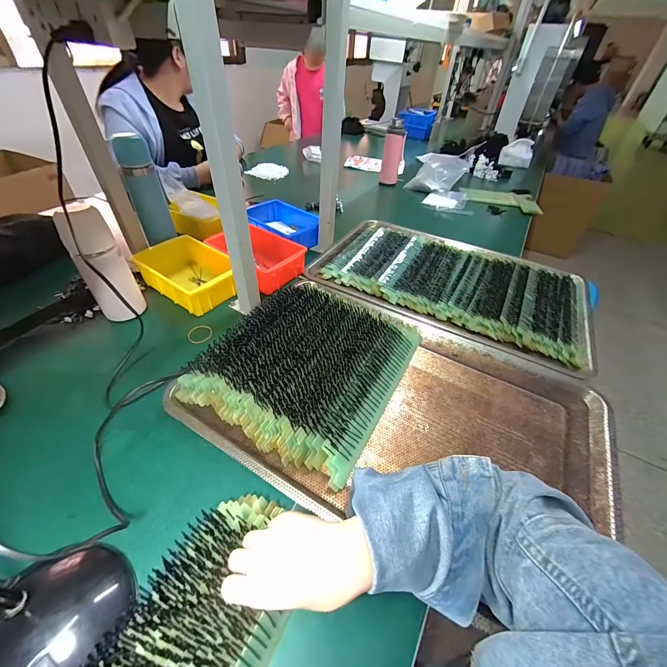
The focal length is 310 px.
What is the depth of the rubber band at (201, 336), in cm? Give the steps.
Opposite edges: (186, 334), (212, 334)
Physical span: about 4.8 cm
Apparent span = 212 - 186 = 26 px
Distance from the camera = focal length * physical span / apparent span = 310 * 4.8 / 26 = 57.2 cm
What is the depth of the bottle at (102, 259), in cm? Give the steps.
Opposite edges: (69, 203), (130, 319)
Physical span: about 22.3 cm
Apparent span = sqrt((130 - 69)^2 + (319 - 203)^2) = 131 px
Distance from the camera = focal length * physical span / apparent span = 310 * 22.3 / 131 = 52.8 cm
